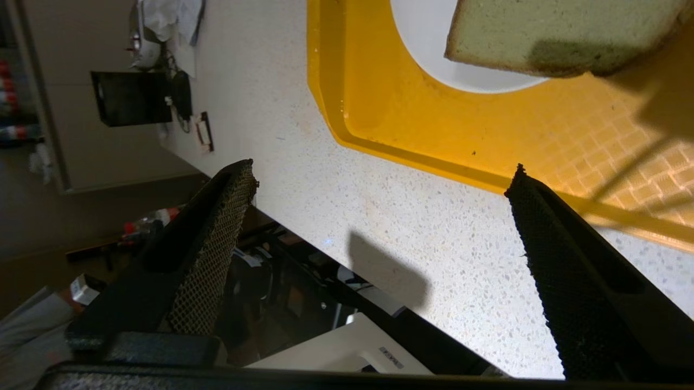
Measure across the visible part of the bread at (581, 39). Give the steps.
True span ≈ 13.0 cm
Edges: (447, 39), (667, 39)
Span in pixels = 667 - 447 = 220 px
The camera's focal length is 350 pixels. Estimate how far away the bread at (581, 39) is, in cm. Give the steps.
Distance from the camera = focal length × true span / span in pixels = 350 × 13.0 / 220 = 20.7 cm
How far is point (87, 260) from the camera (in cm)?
220.3
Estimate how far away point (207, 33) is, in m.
0.676
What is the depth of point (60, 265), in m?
2.127
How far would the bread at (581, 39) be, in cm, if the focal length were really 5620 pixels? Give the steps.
Distance from the camera = focal length × true span / span in pixels = 5620 × 13.0 / 220 = 332.1 cm
